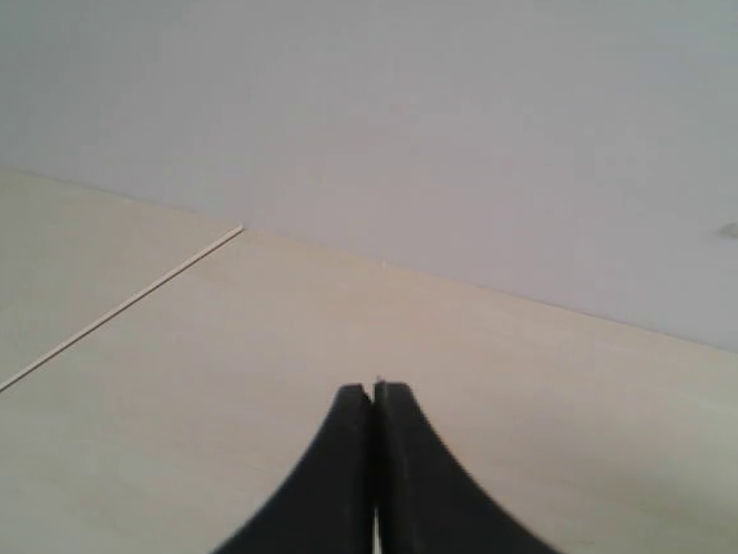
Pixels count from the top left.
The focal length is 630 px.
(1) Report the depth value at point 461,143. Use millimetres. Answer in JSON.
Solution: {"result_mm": 608}
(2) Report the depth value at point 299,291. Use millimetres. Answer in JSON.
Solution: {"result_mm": 625}
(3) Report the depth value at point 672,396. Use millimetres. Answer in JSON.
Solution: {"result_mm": 549}
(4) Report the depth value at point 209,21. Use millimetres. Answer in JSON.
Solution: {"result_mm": 617}
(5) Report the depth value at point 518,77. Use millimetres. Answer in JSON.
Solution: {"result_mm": 563}
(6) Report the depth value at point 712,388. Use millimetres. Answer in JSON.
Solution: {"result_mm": 569}
